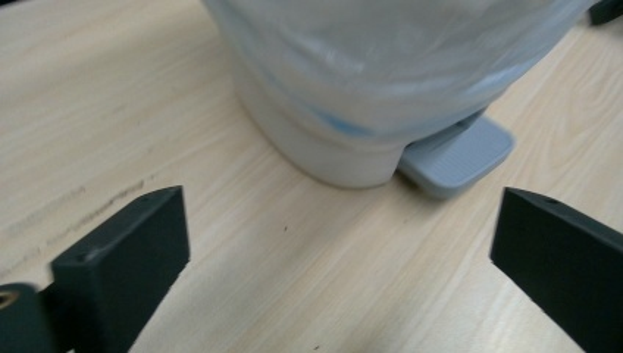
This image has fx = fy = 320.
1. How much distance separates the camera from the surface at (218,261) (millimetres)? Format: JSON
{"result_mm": 177}
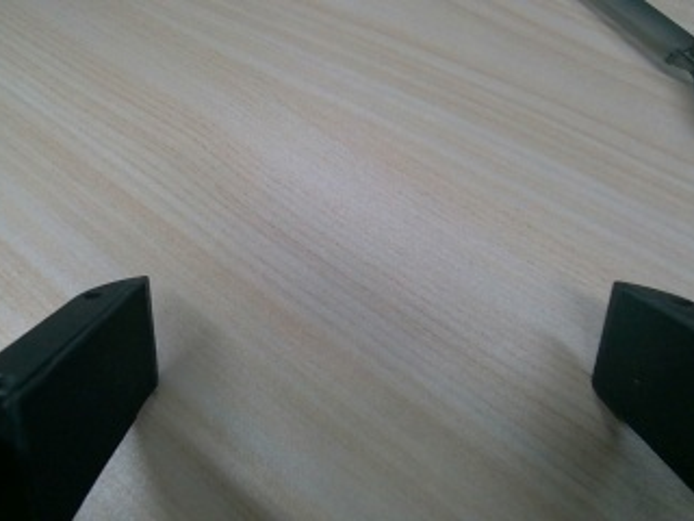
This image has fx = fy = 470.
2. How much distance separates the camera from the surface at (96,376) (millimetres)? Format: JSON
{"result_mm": 63}
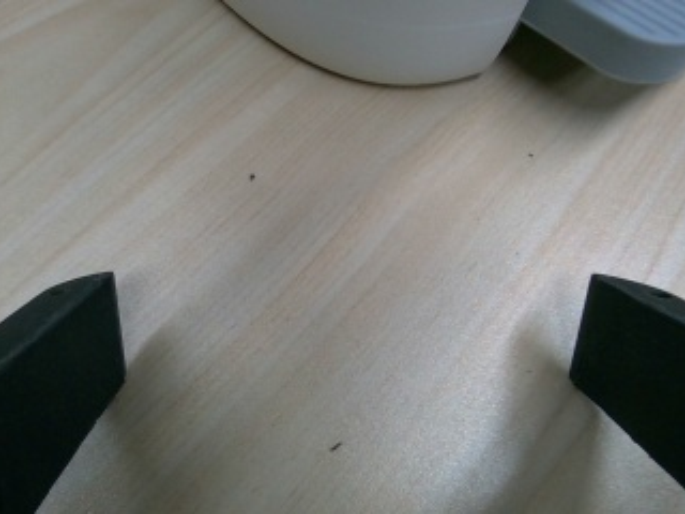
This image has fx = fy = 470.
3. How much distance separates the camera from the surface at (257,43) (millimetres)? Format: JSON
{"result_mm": 137}
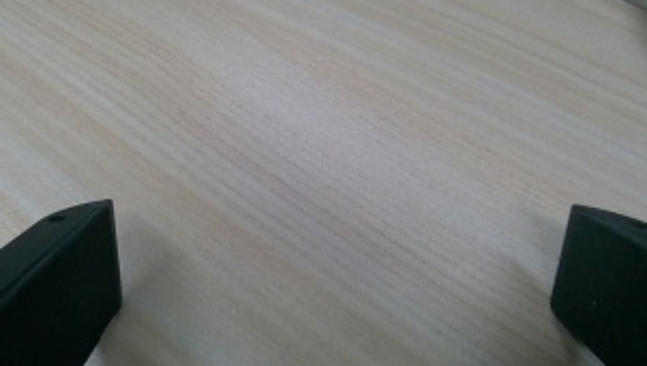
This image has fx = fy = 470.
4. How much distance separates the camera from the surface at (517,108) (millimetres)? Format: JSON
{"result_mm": 125}
